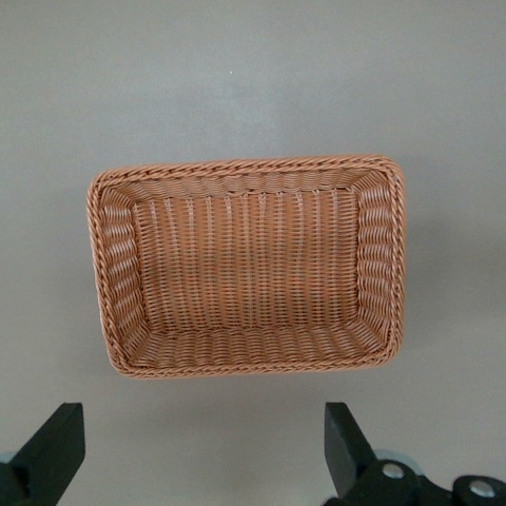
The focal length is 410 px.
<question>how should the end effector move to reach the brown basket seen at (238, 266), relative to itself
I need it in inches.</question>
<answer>Right by 0.8 inches, up by 0.8 inches, forward by 13.7 inches</answer>
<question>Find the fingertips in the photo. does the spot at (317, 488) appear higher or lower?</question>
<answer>Lower</answer>
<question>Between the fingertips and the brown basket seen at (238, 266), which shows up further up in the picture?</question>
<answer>The brown basket seen at (238, 266)</answer>
